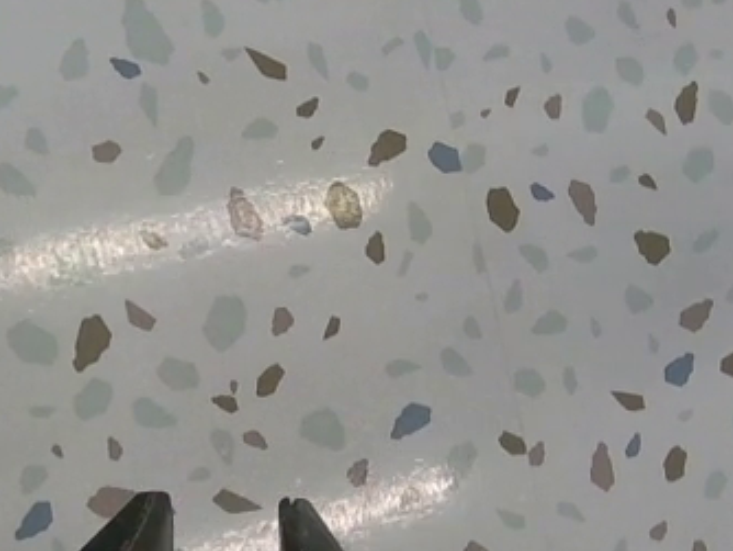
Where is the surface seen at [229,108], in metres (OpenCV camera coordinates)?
(-0.052, -0.062, 0.324)

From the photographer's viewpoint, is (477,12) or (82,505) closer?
(82,505)

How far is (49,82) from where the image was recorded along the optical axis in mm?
298

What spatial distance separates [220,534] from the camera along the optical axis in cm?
30.5

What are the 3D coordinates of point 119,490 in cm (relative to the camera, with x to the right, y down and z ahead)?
(-8.8, 7.6, 29.2)

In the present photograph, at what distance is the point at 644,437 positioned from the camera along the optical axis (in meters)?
0.385

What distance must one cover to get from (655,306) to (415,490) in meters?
0.141

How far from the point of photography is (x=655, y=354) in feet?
1.287

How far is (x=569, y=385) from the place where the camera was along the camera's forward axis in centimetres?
37.2

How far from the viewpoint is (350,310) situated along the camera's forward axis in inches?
13.20

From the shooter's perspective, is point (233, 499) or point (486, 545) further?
point (486, 545)

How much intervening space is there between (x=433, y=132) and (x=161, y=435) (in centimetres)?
16.3

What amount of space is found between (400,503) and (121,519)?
0.230 meters

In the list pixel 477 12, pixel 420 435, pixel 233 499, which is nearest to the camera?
pixel 233 499

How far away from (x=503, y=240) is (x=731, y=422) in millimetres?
143

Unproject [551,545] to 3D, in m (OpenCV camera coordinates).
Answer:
(0.078, 0.114, 0.361)

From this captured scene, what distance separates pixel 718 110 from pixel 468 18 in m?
0.133

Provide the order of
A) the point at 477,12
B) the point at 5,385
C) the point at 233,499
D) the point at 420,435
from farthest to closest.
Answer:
the point at 477,12
the point at 420,435
the point at 233,499
the point at 5,385

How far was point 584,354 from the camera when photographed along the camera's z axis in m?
0.377

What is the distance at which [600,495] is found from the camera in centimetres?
37.3

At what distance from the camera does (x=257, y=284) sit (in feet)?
1.053

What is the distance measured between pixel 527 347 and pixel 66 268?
190mm

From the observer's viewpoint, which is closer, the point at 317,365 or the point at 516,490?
the point at 317,365
